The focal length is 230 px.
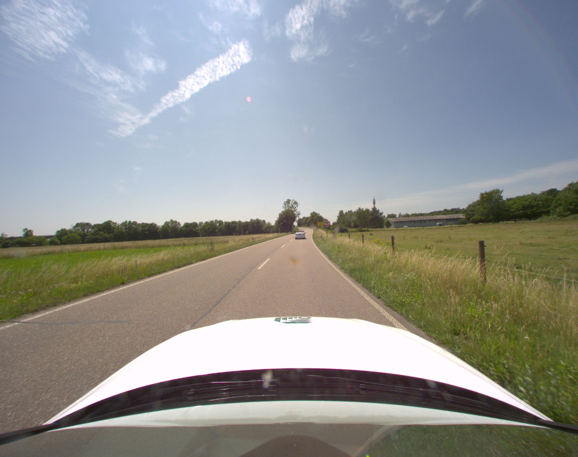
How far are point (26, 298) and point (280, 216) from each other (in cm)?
7159

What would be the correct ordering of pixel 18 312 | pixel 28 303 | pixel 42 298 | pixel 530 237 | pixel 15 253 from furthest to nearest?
pixel 15 253 > pixel 530 237 > pixel 42 298 > pixel 28 303 > pixel 18 312

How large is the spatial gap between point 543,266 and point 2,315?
1716 centimetres

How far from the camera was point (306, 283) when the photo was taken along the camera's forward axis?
6545mm

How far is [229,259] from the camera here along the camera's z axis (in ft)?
42.2

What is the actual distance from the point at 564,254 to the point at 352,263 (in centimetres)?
1493

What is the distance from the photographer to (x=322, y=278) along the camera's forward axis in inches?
286

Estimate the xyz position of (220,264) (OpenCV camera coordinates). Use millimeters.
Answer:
(-3234, 1699, 10652)

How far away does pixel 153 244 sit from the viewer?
44.6 metres

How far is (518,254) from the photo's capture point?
13.9m

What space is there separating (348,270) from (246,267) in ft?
14.1

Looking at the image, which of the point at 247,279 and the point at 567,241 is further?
the point at 567,241

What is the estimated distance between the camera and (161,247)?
45.0 meters

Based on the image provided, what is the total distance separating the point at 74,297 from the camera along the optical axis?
208 inches

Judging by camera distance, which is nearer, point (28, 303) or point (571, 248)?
point (28, 303)

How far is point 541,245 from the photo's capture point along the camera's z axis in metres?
17.2

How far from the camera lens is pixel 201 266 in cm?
1034

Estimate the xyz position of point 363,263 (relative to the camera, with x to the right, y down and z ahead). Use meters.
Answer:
(2.76, 1.28, 8.33)

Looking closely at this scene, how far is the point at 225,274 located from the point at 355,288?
466 cm

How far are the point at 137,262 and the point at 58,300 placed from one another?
17.8ft

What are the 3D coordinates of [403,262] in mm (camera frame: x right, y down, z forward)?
(4215, 1225, 8262)

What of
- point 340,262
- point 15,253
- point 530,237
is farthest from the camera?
point 15,253

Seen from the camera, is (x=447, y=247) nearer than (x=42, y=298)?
No
